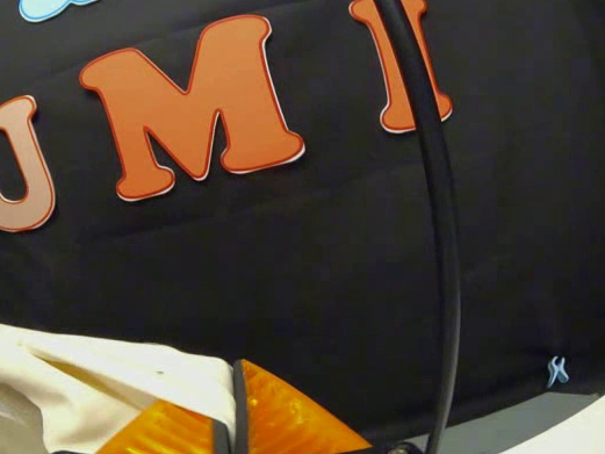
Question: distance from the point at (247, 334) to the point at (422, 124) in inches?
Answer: Approximately 27.9 in.

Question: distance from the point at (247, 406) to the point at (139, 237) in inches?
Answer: Approximately 26.3 in.

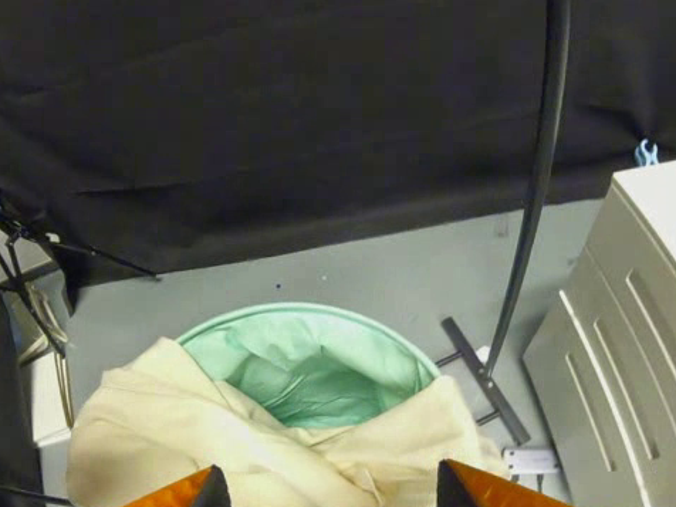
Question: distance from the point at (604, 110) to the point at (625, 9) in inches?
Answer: Approximately 11.6 in.

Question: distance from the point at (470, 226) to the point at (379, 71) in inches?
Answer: Approximately 21.4 in.

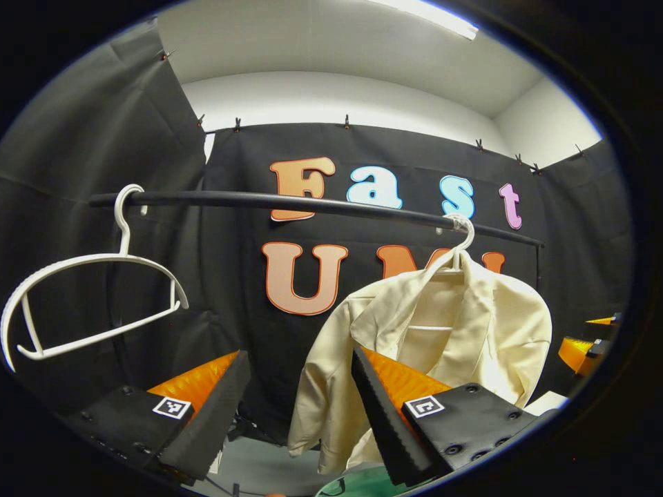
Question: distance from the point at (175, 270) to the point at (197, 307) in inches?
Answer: Approximately 7.8 in.

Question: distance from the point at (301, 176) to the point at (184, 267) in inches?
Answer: Approximately 24.8 in.

